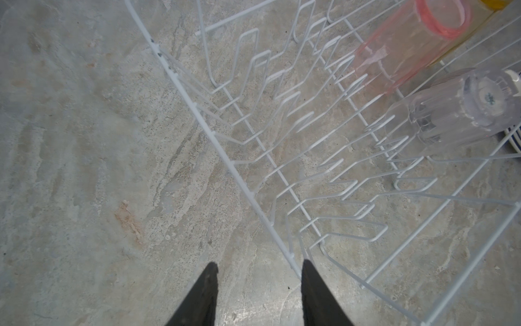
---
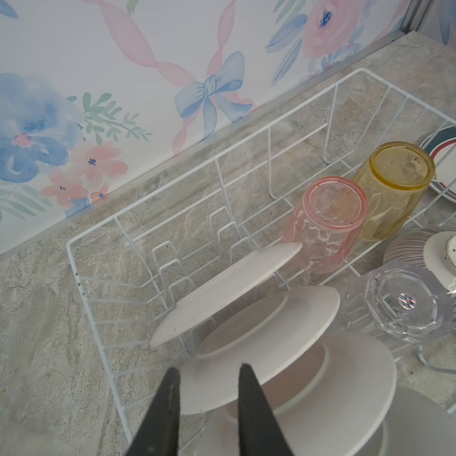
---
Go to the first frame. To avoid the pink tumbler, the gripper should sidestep left.
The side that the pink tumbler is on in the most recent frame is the right.
